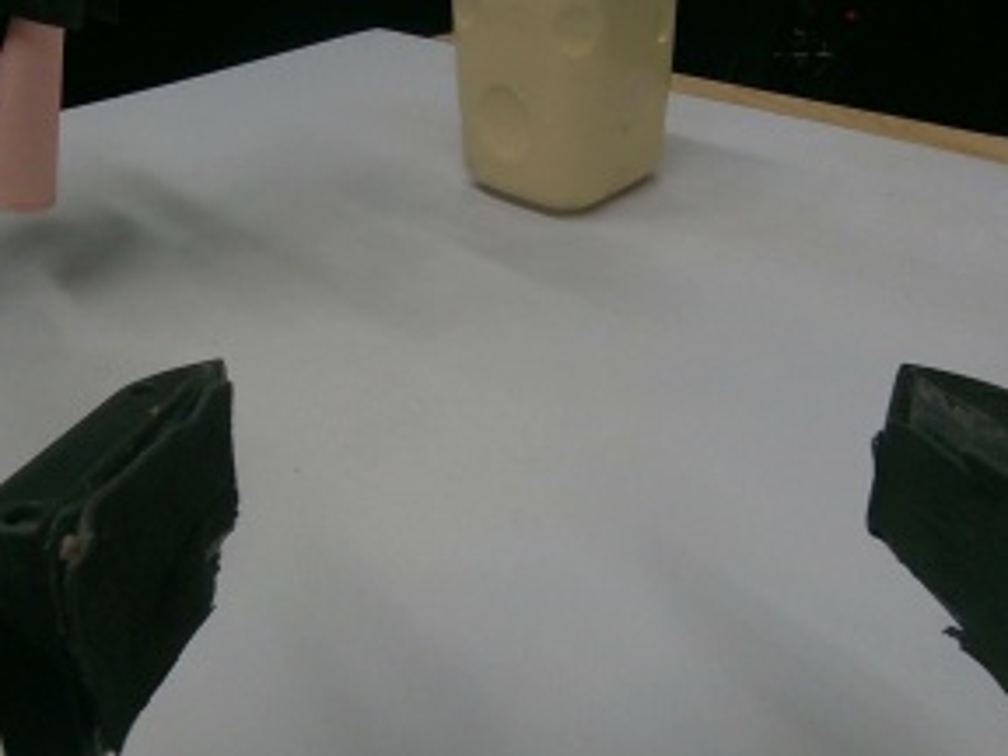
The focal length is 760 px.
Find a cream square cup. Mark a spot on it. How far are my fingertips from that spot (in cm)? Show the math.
Where the fingertips would meet: at (534, 404), depth ~ 11.2 cm
Cream square cup: at (561, 1), depth ~ 30.0 cm
Forward = object depth - fingertip depth = 30.0 - 11.2 = 18.8 cm
Right of the fingertips ~ 2.6 cm
Down from the fingertips ~ -14.8 cm
Distance = sqrt(forward**2 + right**2 + down**2) = sqrt(18.8**2 + 2.6**2 + (-14.8)**2) = 24.1 cm
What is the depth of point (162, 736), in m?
0.166
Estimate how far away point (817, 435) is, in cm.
23.1
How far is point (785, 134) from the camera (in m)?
0.429
